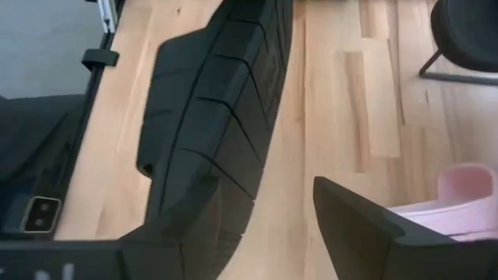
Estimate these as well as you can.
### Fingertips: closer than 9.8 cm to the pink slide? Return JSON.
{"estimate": false}

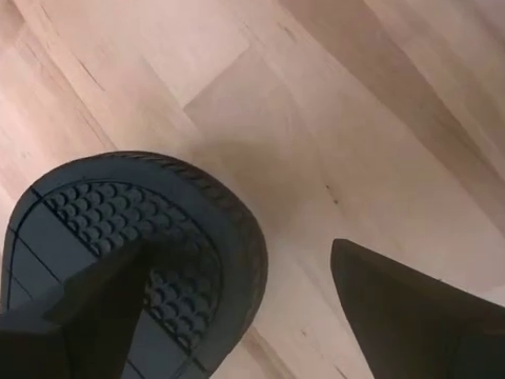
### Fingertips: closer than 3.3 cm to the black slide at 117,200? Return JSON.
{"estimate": false}

